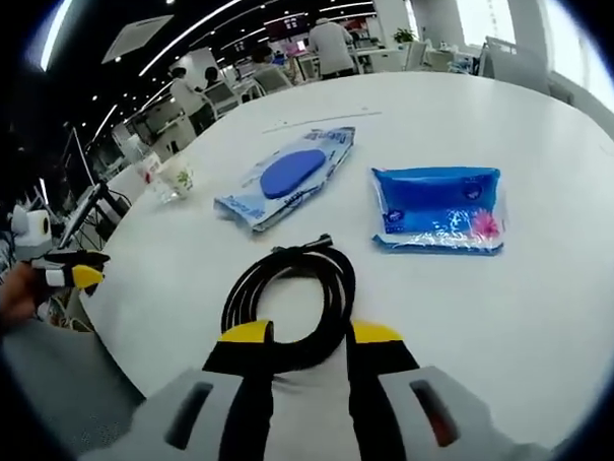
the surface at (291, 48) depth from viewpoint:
220 centimeters
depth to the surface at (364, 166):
27 centimeters
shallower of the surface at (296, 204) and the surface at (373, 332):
the surface at (373, 332)
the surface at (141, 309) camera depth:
22 centimeters
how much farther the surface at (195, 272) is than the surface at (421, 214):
5 centimeters
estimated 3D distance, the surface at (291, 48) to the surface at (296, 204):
319 centimeters
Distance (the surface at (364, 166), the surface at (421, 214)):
12 centimeters
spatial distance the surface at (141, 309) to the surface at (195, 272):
11 centimeters
